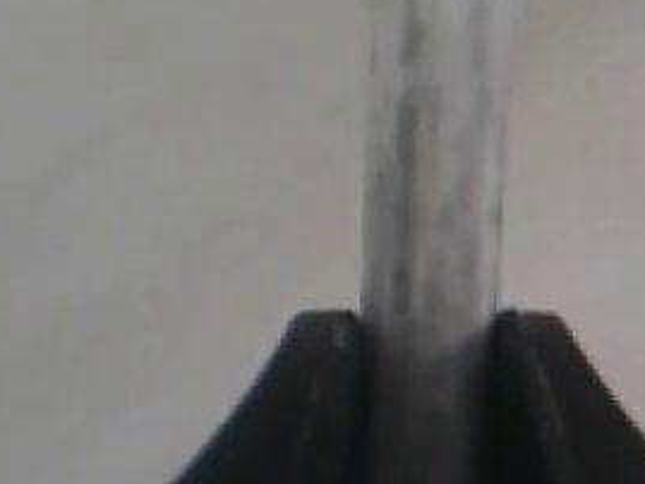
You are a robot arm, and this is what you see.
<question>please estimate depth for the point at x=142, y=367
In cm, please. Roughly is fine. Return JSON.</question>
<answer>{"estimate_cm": 26}</answer>
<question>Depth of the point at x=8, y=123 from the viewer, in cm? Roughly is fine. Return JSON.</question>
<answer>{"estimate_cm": 25}</answer>
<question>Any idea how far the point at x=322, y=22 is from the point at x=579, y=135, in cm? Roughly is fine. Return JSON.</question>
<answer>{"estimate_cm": 6}</answer>
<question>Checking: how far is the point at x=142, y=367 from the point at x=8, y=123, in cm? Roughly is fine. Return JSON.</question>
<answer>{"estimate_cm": 6}</answer>
